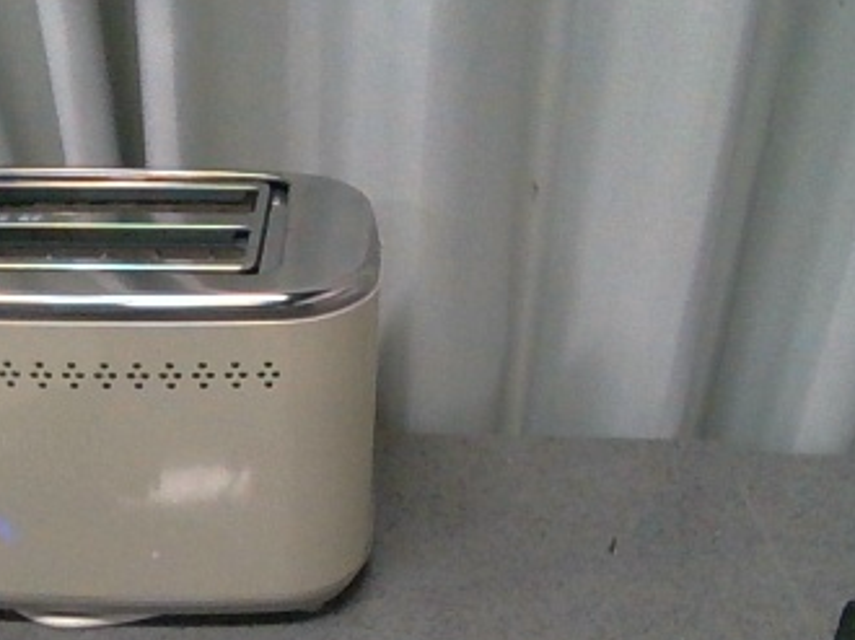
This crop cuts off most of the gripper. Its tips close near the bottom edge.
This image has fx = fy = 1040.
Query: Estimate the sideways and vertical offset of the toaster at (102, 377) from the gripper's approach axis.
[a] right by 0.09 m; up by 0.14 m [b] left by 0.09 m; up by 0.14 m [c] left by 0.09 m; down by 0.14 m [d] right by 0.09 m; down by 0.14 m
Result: c
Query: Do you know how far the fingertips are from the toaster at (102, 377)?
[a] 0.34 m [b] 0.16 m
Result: a
